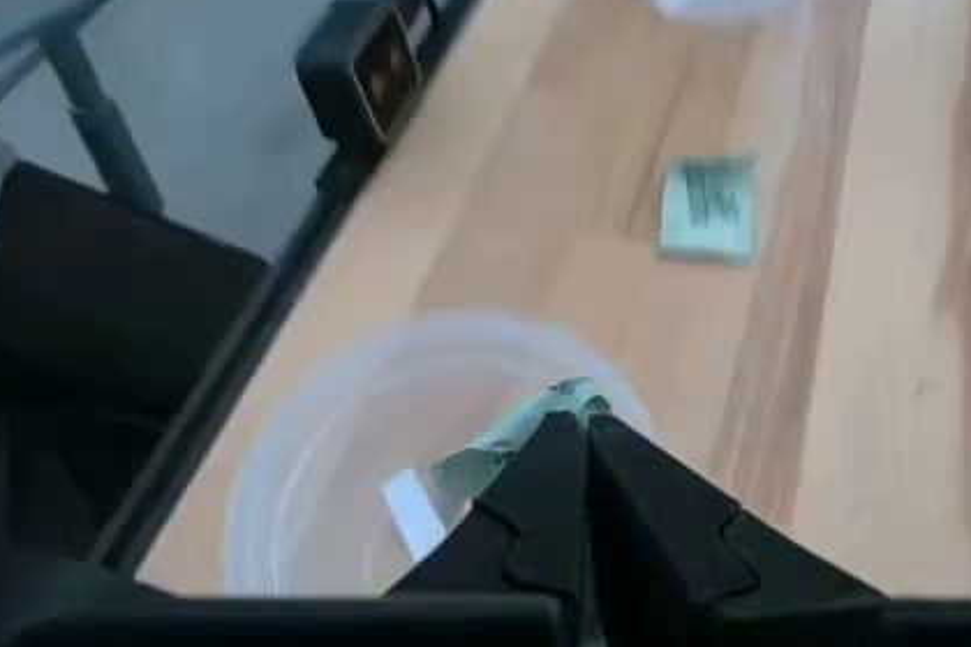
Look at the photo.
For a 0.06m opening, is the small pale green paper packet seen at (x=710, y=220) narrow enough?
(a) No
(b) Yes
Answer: b
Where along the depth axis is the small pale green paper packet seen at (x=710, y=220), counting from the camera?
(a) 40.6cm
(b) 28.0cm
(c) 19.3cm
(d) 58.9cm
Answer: b
